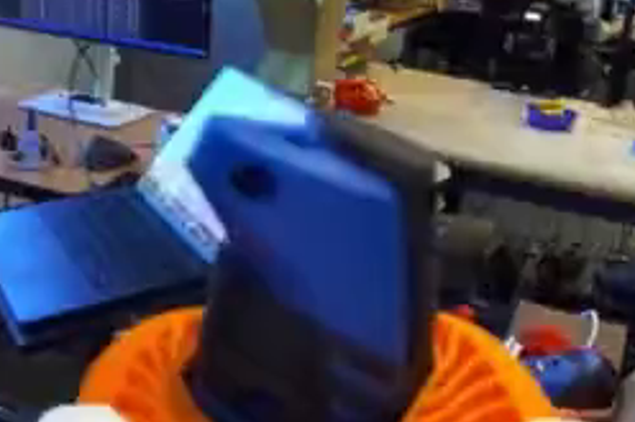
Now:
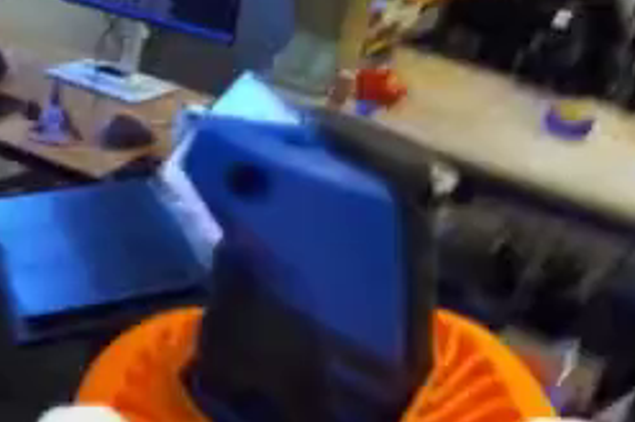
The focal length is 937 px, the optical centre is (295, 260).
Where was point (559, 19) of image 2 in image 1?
[530, 16]
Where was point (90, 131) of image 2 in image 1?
[70, 155]
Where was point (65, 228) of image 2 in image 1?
[54, 238]
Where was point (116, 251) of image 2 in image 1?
[110, 255]
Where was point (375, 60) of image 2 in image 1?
[350, 72]
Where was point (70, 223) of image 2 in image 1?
[59, 232]
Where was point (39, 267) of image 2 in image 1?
[32, 275]
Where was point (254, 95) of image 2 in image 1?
[239, 85]
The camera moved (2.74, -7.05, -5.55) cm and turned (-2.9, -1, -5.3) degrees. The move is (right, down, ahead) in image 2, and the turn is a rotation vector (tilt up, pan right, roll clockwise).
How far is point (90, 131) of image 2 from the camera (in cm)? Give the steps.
In image 1: (70, 155)
Lens distortion: small
Corrected for the turn = (70, 155) rotated by (2.9, 1, 5.3) degrees = (98, 88)
Disparity in y = 88 - 131 = -43 px
Pixels from centre = 88 - 260 = -172 px
Depth = (focal length × move down - pixels from centre × move ahead) / disparity = (937 × (-7.05) - (-172) × (-5.55)) / (-43) = (-6605.85 - 954.6) / (-43) = -7560.45 / (-43) = 175.8 cm
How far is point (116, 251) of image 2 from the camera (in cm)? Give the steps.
In image 1: (110, 255)
Lens distortion: small
Corrected for the turn = (110, 255) rotated by (2.9, 1, 5.3) degrees = (130, 191)
Disparity in y = 191 - 251 = -60 px
Pixels from centre = 191 - 260 = -69 px
Depth = (focal length × move down - pixels from centre × move ahead) / disparity = (937 × (-7.05) - (-69) × (-5.55)) / (-60) = (-6605.85 - 382.95) / (-60) = -6988.8 / (-60) = 116.5 cm
